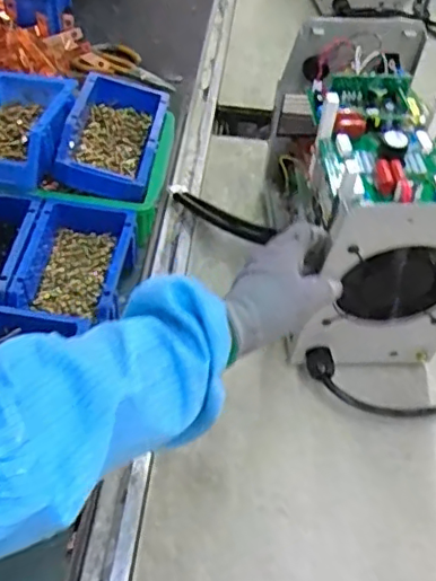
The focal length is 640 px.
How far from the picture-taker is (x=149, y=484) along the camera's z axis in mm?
590

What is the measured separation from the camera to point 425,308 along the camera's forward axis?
2.000 feet

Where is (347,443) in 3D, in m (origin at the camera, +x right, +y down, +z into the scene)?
(0.126, 0.151, 0.638)

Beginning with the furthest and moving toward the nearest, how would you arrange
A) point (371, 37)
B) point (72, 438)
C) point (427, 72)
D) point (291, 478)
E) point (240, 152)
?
point (427, 72)
point (240, 152)
point (371, 37)
point (291, 478)
point (72, 438)

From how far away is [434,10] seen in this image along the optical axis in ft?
3.926

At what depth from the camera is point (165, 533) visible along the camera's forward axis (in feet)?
1.849

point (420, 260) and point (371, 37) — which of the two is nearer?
point (420, 260)

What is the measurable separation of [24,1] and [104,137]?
40.6cm

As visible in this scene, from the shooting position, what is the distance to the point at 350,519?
23.18 inches

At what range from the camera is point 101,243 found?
704 millimetres

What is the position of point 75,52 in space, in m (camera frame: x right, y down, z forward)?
(-0.214, -0.356, 0.949)

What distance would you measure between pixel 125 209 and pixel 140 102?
177 mm

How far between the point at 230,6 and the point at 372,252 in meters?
0.835

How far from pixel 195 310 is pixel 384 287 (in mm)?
208

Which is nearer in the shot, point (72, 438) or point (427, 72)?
point (72, 438)

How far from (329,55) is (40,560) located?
56.7 cm

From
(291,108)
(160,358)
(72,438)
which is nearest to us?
(72,438)

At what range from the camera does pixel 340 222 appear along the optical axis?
52.3cm

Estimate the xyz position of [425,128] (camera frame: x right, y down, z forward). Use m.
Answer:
(0.199, -0.157, 0.630)

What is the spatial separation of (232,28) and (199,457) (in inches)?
33.52

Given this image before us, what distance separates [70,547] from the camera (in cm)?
53.0

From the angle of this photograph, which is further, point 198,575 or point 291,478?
point 291,478

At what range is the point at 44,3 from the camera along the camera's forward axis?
1.003 m
